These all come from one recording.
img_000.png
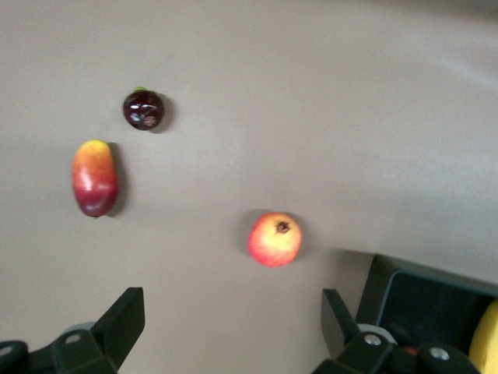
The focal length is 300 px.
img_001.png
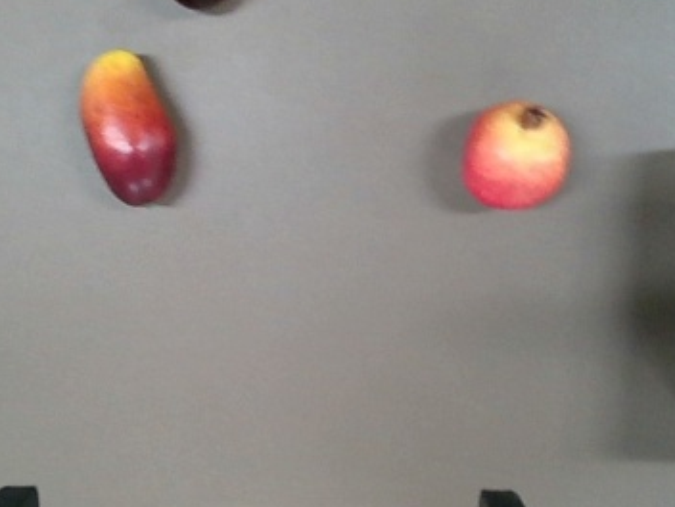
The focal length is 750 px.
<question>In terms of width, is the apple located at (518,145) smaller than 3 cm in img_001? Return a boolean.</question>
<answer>False</answer>
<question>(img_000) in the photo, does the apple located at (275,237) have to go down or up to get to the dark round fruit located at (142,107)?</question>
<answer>up</answer>
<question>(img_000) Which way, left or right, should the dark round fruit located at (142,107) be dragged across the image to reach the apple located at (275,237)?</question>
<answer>right</answer>
